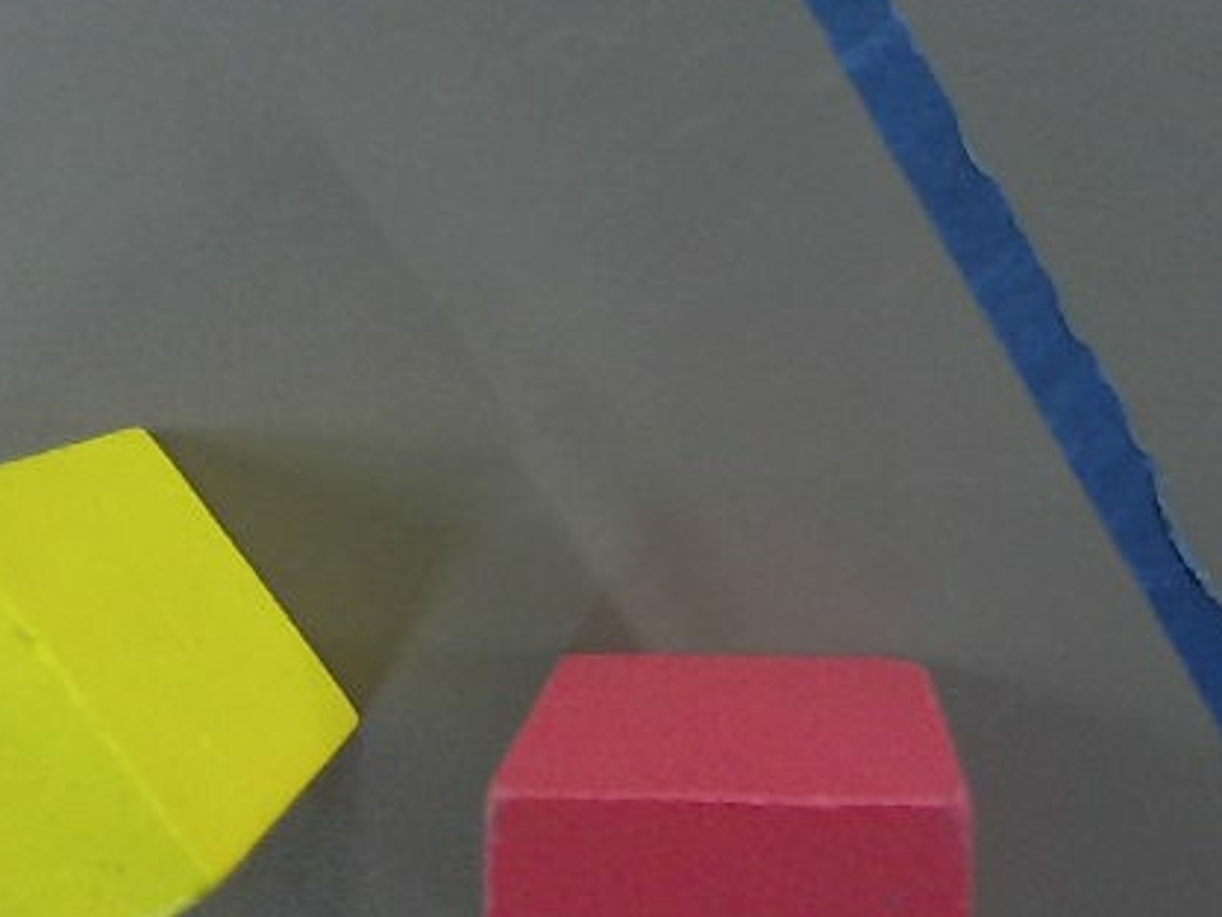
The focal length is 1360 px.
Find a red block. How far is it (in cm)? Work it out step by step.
Location: (732, 839)
Edge pixels: (489, 858), (967, 858)
Span in pixels = 967 - 489 = 478 px
Real span: about 4.8 cm
Depth = focal length * real span / span in pixels = 1360 * 4.8 / 478 = 13.7 cm
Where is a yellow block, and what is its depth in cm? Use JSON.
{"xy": [54, 700], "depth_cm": 13.9}
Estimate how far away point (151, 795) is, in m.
0.139
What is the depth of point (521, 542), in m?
0.187
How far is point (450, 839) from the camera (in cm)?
19.0
